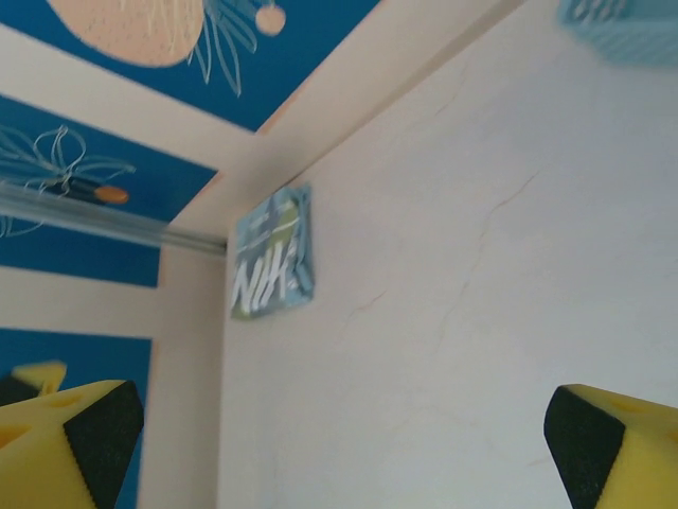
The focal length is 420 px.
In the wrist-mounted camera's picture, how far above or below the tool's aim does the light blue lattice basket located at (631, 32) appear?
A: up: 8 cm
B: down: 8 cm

A

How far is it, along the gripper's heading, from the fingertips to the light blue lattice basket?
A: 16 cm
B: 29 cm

B

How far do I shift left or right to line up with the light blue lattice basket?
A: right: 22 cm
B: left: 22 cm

A

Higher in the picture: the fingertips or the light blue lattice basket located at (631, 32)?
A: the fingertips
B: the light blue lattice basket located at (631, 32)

B

